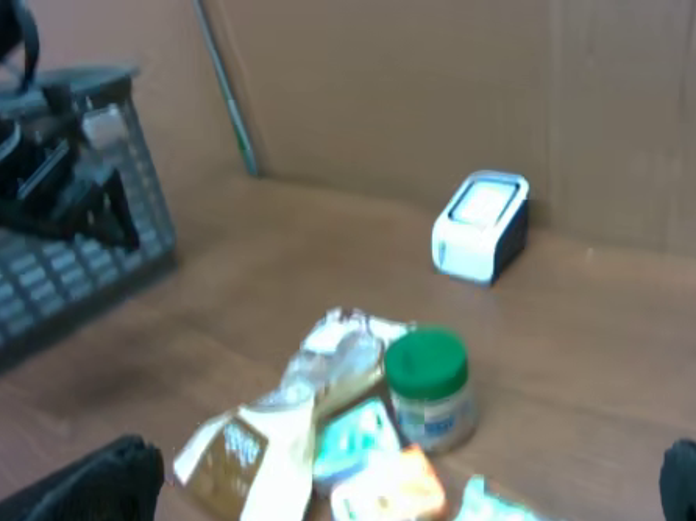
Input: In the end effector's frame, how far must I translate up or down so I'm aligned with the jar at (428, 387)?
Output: down by 6.3 in
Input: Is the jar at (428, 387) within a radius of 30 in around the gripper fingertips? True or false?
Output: true
